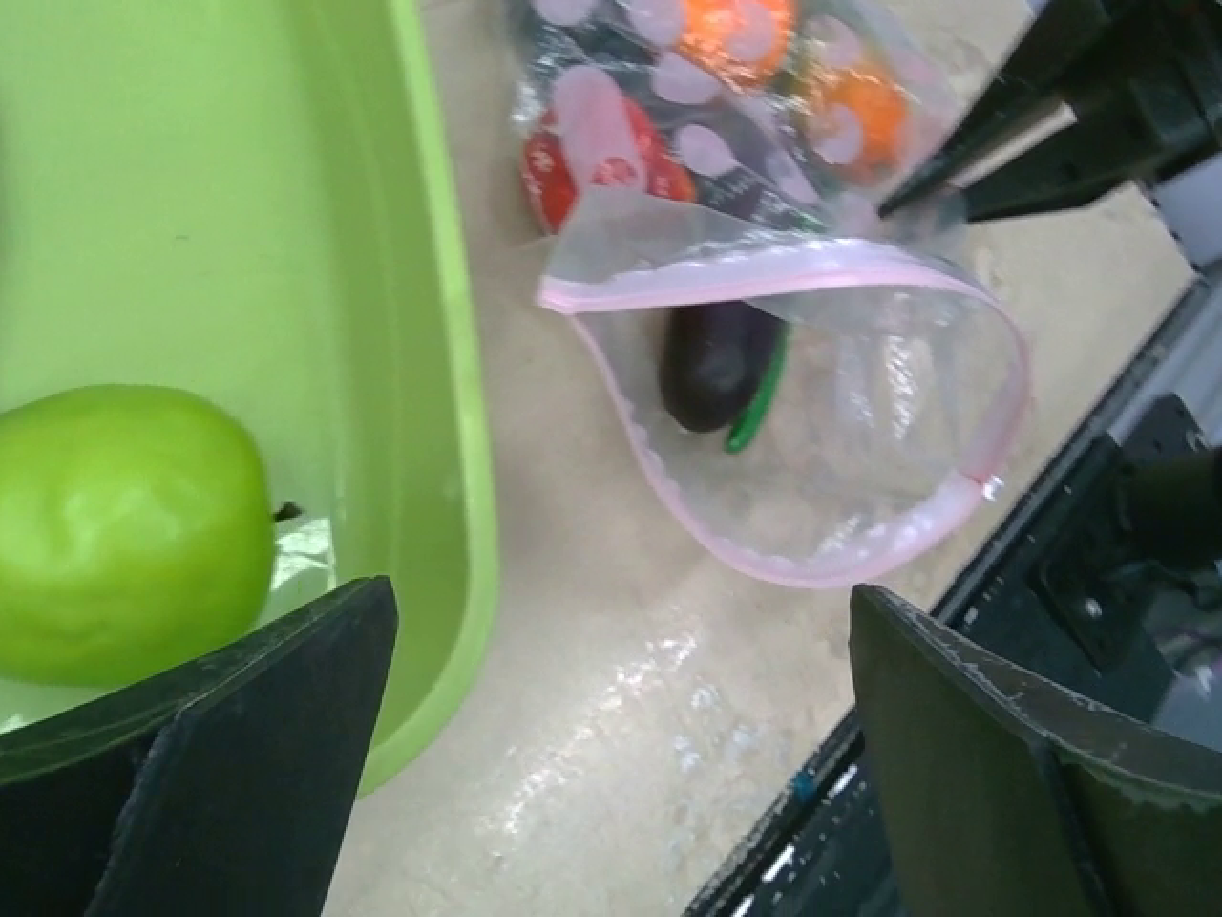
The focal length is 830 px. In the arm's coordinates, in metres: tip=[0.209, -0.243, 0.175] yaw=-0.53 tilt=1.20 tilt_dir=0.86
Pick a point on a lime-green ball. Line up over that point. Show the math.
Lime-green ball: at (100, 491)
Going straight down, the gripper lands at: (491, 643)
Error right in the picture ≈ -0.097 m
Error up in the picture ≈ 0.031 m
Picture right, in the arm's axes = (cos(yaw), sin(yaw)) = (cos(-0.53), sin(-0.53)) = (0.863, -0.506)
Picture up, in the arm's axes = (-sin(yaw), cos(yaw)) = (0.506, 0.863)
Move = error right × picture right + error up × picture up = -0.097 × (0.863, -0.506) + 0.031 × (0.506, 0.863) = (-0.068, 0.076) m
New position = tip + move = (0.209, -0.243) + (-0.068, 0.076) = (0.141, -0.167) m
Length of the move = √((-0.068)² + 0.076²) = 0.102 m
Lined up before moving (within 0.02 m)? 0.102 ≥ 0.02, so no
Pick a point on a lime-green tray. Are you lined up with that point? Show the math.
Lime-green tray: at (224, 247)
Going straight down, the gripper lands at: (491, 643)
Error right in the picture ≈ -0.088 m
Error up in the picture ≈ 0.138 m
Picture right, in the arm's axes = (cos(yaw), sin(yaw)) = (cos(-0.53), sin(-0.53)) = (0.863, -0.506)
Picture up, in the arm's axes = (-sin(yaw), cos(yaw)) = (0.506, 0.863)
Move = error right × picture right + error up × picture up = -0.088 × (0.863, -0.506) + 0.138 × (0.506, 0.863) = (-0.006, 0.164) m
New position = tip + move = (0.209, -0.243) + (-0.006, 0.164) = (0.203, -0.079) m
Length of the move = √((-0.006)² + 0.164²) = 0.164 m
Lined up (within 0.02 m)? 0.164 ≥ 0.02, so no
